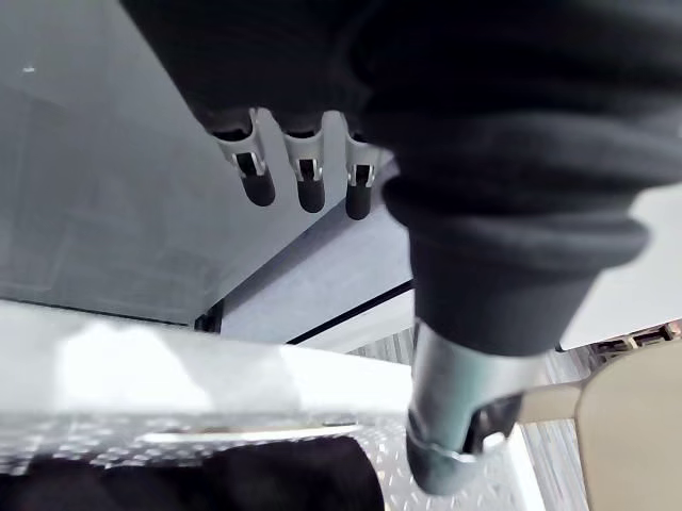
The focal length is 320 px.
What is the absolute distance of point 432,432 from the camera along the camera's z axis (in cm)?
7.7

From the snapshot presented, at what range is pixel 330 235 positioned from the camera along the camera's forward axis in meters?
0.420

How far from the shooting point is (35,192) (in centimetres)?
28.4

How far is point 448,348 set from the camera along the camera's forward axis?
0.214 feet

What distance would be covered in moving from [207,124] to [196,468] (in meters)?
0.185

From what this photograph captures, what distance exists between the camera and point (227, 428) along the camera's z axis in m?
0.159

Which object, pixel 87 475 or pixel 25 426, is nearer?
pixel 25 426

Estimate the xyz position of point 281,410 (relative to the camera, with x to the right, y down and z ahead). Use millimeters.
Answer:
(-32, 69, 153)

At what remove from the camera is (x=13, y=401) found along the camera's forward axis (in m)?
0.101

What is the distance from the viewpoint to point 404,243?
0.335 meters

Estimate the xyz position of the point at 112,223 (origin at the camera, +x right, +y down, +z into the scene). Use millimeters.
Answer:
(-246, -45, 336)

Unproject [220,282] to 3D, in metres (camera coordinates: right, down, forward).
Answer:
(-0.200, 0.026, 0.499)

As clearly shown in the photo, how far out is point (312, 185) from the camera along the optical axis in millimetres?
162

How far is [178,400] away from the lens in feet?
0.420

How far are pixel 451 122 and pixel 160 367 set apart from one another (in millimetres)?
136

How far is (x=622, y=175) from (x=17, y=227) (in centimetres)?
46.2

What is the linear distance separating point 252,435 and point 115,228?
0.296 m

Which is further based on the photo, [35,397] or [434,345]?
[35,397]

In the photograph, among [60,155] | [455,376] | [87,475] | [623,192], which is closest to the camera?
[623,192]

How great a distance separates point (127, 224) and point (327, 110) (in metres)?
0.356

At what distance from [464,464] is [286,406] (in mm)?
98

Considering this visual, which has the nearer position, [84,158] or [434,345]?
[434,345]

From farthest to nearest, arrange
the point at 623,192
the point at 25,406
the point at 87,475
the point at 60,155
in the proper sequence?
the point at 60,155 → the point at 87,475 → the point at 25,406 → the point at 623,192
